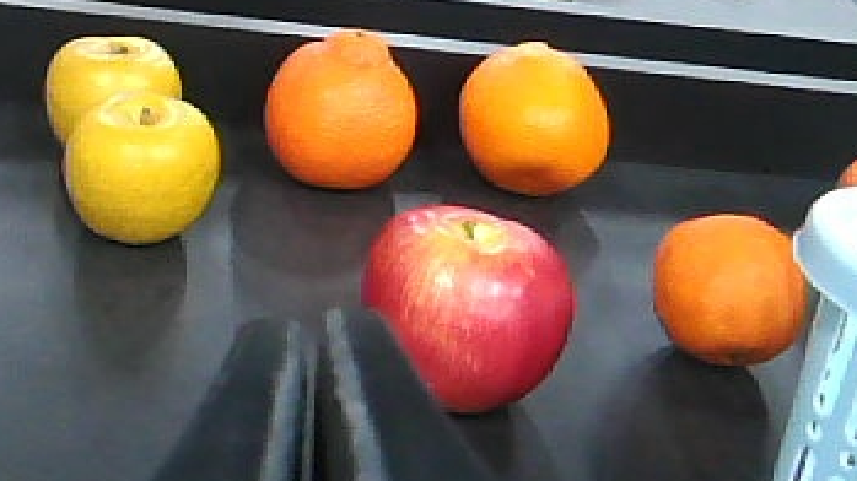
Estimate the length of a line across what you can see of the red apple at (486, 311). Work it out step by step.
Physical size ~ 9.5 cm
Endpoints: (411, 210), (538, 381)
Size in pixels = sqrt((538 - 411)**2 + (381 - 210)**2) = 213 px
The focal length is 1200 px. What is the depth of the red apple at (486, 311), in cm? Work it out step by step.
Depth = focal length * physical size / size in pixels = 1200 * 9.5 / 213 = 53.5 cm
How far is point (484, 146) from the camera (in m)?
0.748
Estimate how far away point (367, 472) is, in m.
0.086
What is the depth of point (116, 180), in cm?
61.8
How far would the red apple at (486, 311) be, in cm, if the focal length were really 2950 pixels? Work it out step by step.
Depth = focal length * physical size / size in pixels = 2950 * 9.5 / 213 = 131.6 cm
